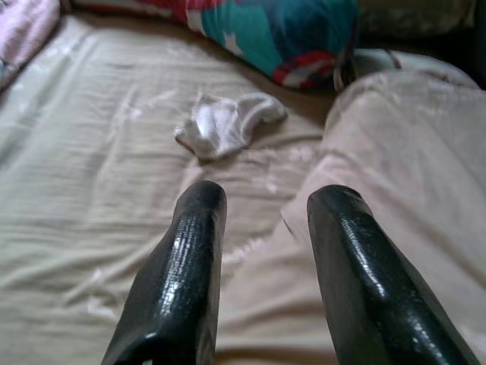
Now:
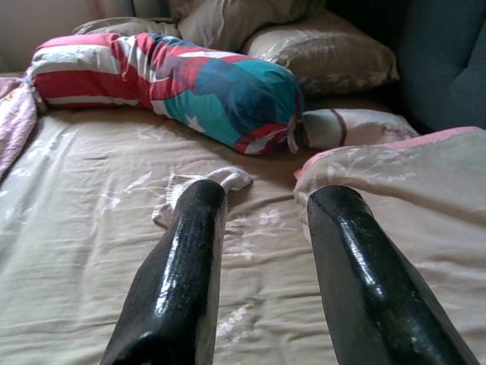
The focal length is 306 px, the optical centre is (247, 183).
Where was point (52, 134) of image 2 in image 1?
[75, 35]
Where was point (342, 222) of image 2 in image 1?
on the gripper
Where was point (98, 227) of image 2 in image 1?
[115, 136]
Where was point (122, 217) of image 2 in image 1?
[142, 129]
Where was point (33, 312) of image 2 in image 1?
[40, 206]
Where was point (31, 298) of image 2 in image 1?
[40, 193]
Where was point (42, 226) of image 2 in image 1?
[56, 125]
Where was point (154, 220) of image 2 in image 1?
[176, 137]
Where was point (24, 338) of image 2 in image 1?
[30, 230]
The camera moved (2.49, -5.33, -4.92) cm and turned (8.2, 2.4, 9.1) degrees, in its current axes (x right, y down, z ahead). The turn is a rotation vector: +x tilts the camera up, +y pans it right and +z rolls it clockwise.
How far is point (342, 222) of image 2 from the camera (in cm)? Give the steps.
Same point in image 1: it moves with the camera, so can't triangulate
Estimated depth ≈ 7.3 cm
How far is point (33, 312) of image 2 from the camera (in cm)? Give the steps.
Same point in image 1: (40, 206)
Lens distortion: small
With the camera's turn undone = (40, 206) rotated by (-8.2, -2.4, -9.1) degrees = (24, 288)
Disparity in y = 288 - 312 = -24 px
Pixels from centre = 288 - 183 = 105 px
Depth = (focal length · move down - pixels from centre · move ahead) / disparity = (306 · (-5.33) - 105 · (-4.92)) / (-24) = (-1630.98 - (-516.6)) / (-24) = -1114.38 / (-24) = 46.4 cm
